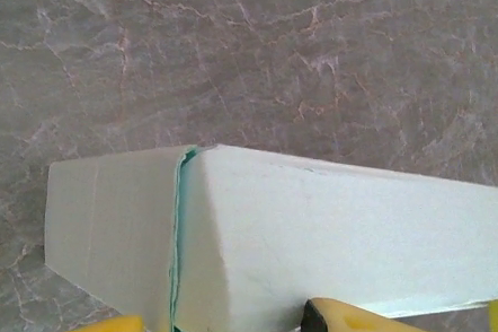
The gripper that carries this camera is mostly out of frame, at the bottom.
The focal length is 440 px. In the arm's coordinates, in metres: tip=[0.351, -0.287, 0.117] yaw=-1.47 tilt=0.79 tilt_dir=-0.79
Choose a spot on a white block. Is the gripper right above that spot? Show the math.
White block: pixel (214, 246)
Spot straight below the gripper: (223, 324)
Error right in the picture ≈ -0.003 m
Error up in the picture ≈ 0.016 m
Picture right, in the arm's axes = (cos(yaw), sin(yaw)) = (cos(-1.47), sin(-1.47)) = (0.101, -0.995)
Picture up, in the arm's axes = (-sin(yaw), cos(yaw)) = (0.995, 0.101)
Move = error right × picture right + error up × picture up = -0.003 × (0.101, -0.995) + 0.016 × (0.995, 0.101) = (0.016, 0.005) m
New position = tip + move = (0.351, -0.287) + (0.016, 0.005) = (0.367, -0.282) m
Length of the move = √(0.016² + 0.005²) = 0.017 m
Lined up (within 0.02 m)? 0.017 < 0.02, so yes
